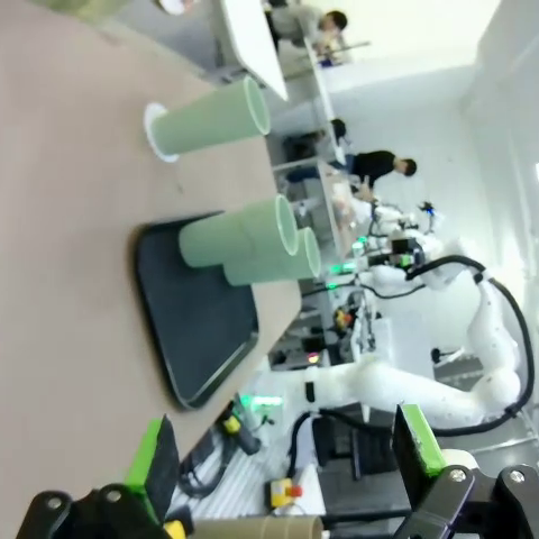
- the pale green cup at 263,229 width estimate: 6.6cm
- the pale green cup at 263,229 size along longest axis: 17.2cm
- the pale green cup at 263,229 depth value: 54.1cm
